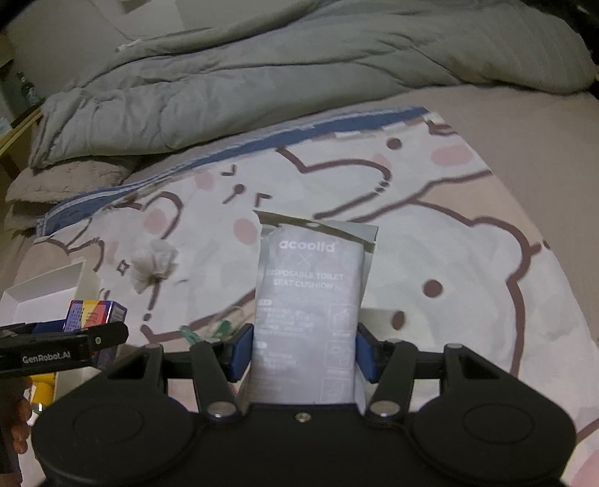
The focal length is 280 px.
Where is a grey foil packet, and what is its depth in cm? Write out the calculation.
Location: (313, 266)
Edges: (255, 306), (357, 313)
Size in pixels = sqrt((357 - 255)^2 + (313 - 306)^2) = 102 px
Physical size: about 5.0 cm
Depth = focal length * physical size / size in pixels = 280 * 5.0 / 102 = 13.7 cm
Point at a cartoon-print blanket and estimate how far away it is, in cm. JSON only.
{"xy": [462, 268], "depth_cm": 25.5}
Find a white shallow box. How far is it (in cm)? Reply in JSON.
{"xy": [69, 281], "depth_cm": 36.9}
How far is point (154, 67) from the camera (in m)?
0.556
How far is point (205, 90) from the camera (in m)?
0.528
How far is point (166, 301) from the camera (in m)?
0.319
